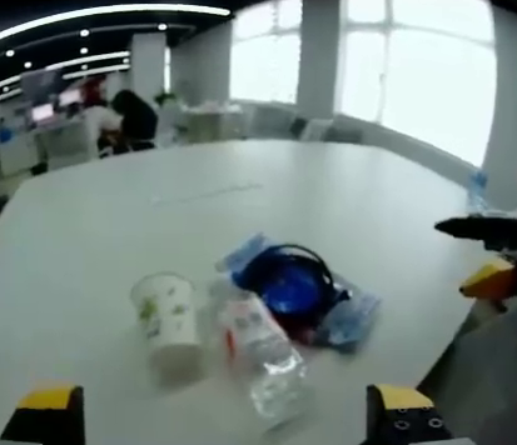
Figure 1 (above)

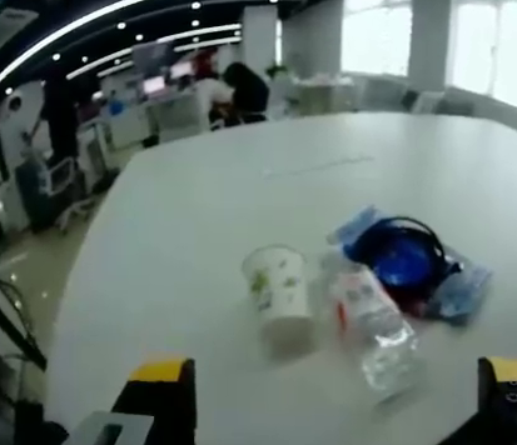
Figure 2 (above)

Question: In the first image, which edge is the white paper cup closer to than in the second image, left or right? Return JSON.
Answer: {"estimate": "left"}

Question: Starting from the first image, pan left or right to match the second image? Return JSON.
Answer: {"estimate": "left"}

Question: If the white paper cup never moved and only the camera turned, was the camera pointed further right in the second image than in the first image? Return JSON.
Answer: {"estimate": "no"}

